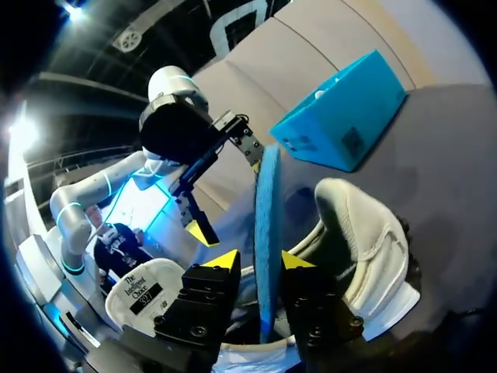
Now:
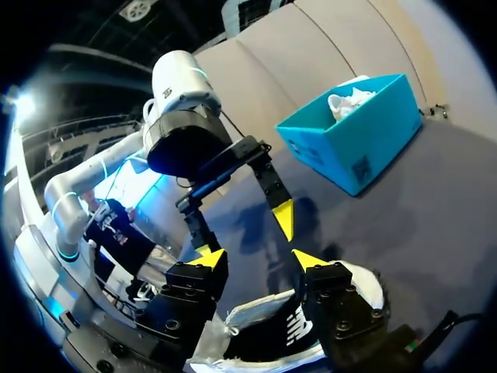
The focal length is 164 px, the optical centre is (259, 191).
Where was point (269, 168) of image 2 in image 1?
[247, 132]
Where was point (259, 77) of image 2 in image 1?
[252, 93]
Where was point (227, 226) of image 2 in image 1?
[232, 232]
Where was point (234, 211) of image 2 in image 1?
[238, 219]
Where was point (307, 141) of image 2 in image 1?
[296, 128]
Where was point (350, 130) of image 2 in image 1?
[331, 104]
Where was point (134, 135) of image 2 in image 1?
[136, 154]
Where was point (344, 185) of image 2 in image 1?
[339, 164]
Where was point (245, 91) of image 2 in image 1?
[240, 108]
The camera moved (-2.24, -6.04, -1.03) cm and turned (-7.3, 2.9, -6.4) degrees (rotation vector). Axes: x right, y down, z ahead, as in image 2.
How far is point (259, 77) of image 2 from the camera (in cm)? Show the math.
Match in image 1: (252, 93)
Lens distortion: too large to triangulate
Depth by eye ≈ 137.9 cm
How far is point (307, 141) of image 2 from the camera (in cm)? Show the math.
Match in image 1: (296, 128)
Lens distortion: small
With the camera's turn undone = (296, 128) rotated by (7.3, -2.9, 6.4) degrees = (298, 108)
Shift in y = 108 − 141 = -33 px
Pixels from centre = 108 − 191 = -83 px
Depth = (focal length × move down − pixels from centre × move ahead) ÷ shift = (164 × (-6.04) − (-83) × (-1.03)) ÷ (-33) = (-990.56 − 85.49) ÷ (-33) = -1076.05 ÷ (-33) = 32.6 cm
